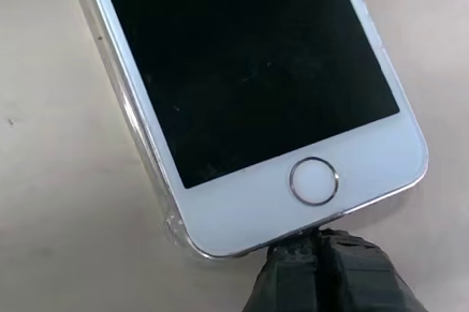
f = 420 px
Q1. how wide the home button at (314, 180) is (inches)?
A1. That'd be about 0.4 in.

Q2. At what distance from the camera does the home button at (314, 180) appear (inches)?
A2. Depth: 3.7 in.

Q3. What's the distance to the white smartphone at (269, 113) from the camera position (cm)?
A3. It's 9.3 cm away.

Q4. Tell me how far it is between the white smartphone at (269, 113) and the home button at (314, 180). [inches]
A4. About 0.7 in, straight-line.

